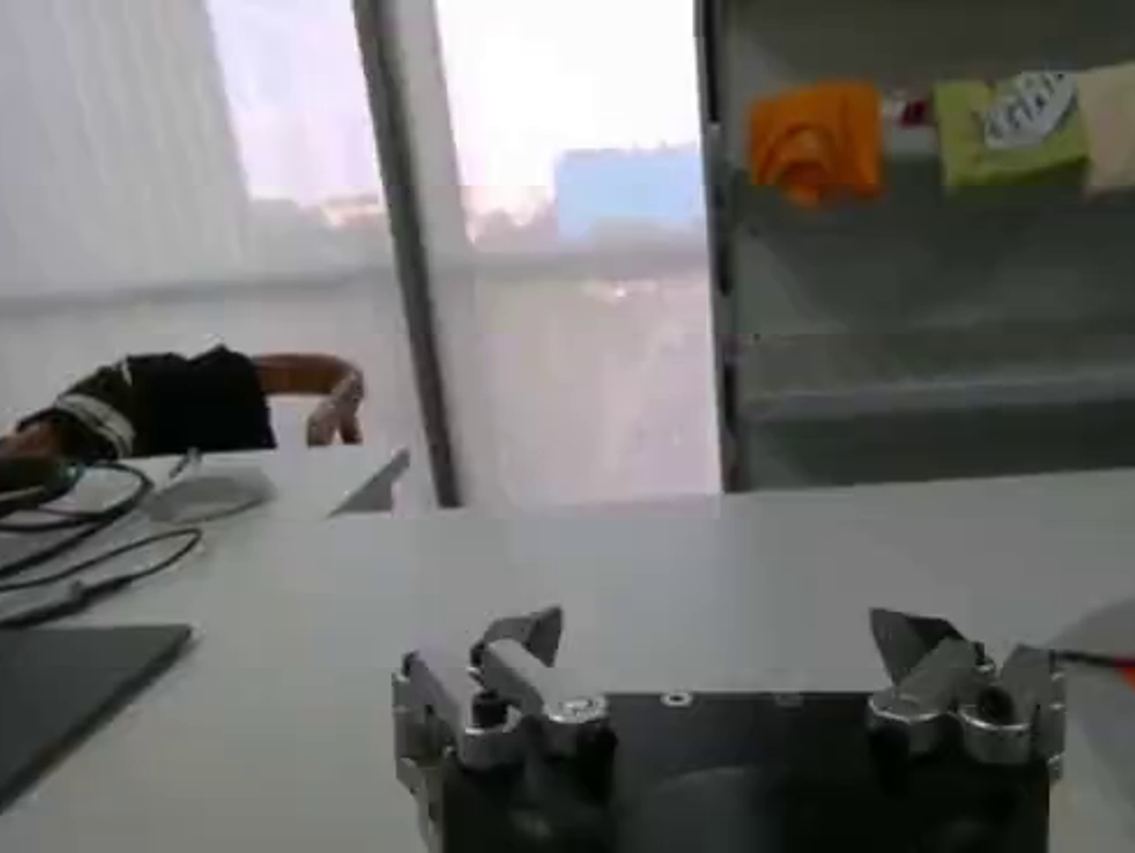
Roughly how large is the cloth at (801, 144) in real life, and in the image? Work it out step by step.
True size: about 17.5 cm
Edge pixels: (748, 147), (878, 141)
Size in the image = sqrt((878 - 748)^2 + (147 - 141)^2) = 130 px
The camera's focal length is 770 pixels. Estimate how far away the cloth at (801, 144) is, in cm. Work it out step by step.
Distance = focal length * true size / size in the image = 770 * 17.5 / 130 = 103.7 cm
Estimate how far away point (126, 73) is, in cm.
166.8
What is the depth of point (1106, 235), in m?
1.403
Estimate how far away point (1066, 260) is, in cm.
142.1
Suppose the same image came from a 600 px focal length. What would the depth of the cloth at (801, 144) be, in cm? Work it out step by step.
Distance = focal length * true size / size in the image = 600 * 17.5 / 130 = 80.8 cm
